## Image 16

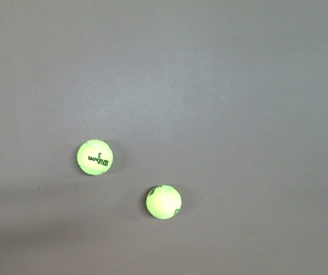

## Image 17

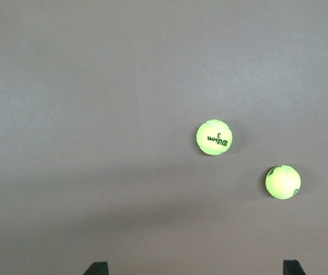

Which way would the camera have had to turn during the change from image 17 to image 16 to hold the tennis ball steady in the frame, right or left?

left

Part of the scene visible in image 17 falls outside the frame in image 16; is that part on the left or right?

left

